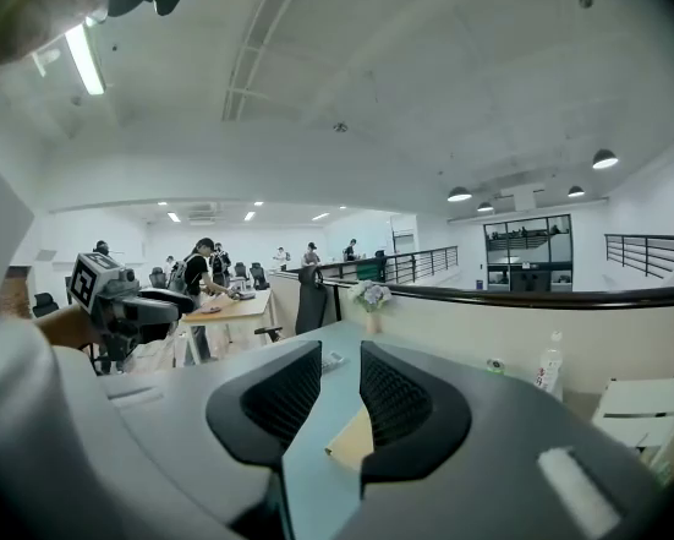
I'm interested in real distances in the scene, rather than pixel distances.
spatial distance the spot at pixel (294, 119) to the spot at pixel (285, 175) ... 100 cm
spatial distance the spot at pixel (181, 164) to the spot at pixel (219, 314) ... 213 cm
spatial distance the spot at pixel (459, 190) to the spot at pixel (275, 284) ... 396 cm
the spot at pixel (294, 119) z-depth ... 245 cm
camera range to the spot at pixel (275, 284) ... 253 cm
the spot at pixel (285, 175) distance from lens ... 272 cm
